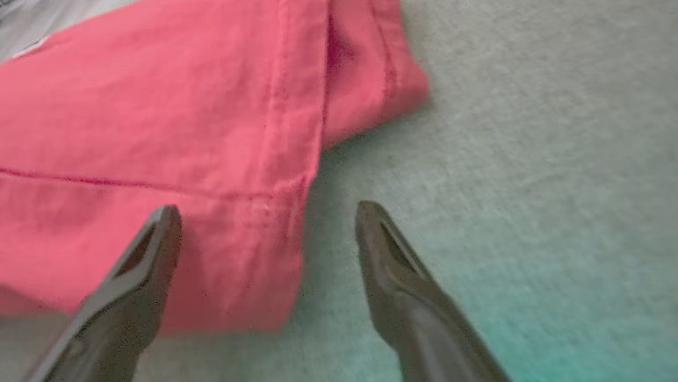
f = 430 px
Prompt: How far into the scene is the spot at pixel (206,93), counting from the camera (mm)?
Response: ~136 mm

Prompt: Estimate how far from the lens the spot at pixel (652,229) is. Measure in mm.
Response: ~107 mm

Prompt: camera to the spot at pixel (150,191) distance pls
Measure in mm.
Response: ~117 mm

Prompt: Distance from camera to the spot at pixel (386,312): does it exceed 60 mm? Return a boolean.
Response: True

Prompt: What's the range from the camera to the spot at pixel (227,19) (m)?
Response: ~0.155 m

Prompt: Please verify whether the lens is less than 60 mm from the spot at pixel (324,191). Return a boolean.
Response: False

